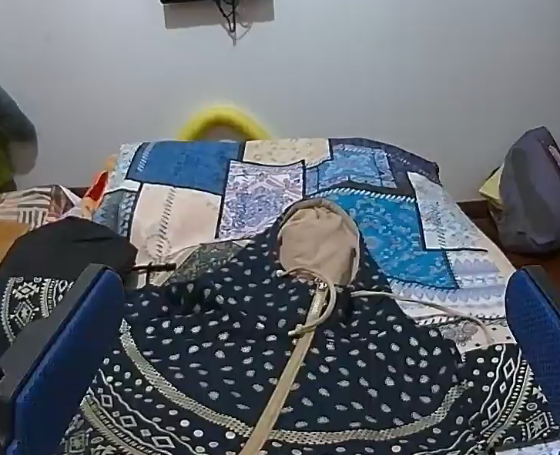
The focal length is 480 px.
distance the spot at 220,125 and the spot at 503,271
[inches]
50.1 inches.
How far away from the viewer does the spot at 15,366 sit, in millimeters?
84 millimeters.
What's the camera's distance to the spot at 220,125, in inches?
68.9 inches.
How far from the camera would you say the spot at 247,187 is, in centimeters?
99.4 centimeters.
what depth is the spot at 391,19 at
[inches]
60.9 inches.
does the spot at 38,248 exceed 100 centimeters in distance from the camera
No.
